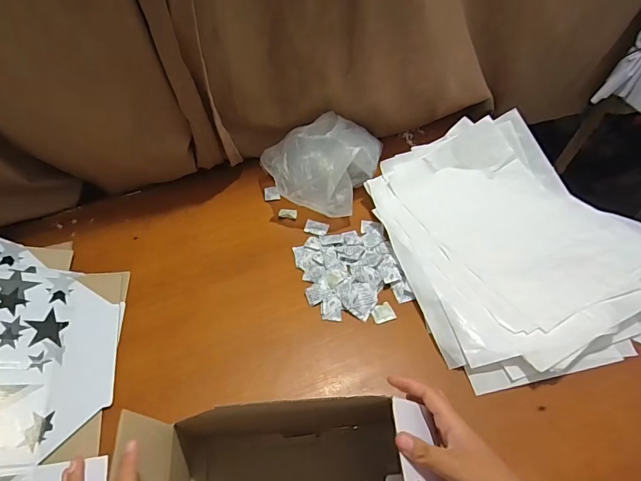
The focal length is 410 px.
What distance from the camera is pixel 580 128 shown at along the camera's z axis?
3.556 ft

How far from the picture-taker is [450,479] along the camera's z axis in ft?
1.182

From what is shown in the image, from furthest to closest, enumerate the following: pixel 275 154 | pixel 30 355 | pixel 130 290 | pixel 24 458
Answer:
pixel 275 154 → pixel 130 290 → pixel 30 355 → pixel 24 458

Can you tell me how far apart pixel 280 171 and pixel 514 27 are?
49.2 cm

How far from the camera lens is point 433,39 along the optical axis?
0.669 meters

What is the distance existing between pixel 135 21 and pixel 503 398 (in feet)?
2.298

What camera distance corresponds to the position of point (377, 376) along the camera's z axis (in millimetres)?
576

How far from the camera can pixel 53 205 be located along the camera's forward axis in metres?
0.740

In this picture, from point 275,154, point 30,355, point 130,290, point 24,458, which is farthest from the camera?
point 275,154

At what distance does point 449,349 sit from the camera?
1.933 feet

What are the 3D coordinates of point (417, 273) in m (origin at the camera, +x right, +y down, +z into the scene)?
(0.146, 0.051, 0.649)

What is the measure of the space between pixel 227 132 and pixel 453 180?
0.409 metres

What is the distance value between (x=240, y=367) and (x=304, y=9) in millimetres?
533

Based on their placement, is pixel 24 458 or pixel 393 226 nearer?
pixel 24 458

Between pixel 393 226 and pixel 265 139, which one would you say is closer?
pixel 393 226

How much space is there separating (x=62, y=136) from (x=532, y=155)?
775 mm

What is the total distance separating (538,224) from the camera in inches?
27.18

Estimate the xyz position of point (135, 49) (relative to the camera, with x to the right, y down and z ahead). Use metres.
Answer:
(-0.263, -0.272, 0.552)

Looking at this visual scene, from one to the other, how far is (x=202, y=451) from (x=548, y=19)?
2.930ft

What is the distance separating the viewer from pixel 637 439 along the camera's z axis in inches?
21.57

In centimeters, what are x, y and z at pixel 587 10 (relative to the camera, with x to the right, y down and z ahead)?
(46.8, -40.8, 77.7)

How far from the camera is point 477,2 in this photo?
0.729m
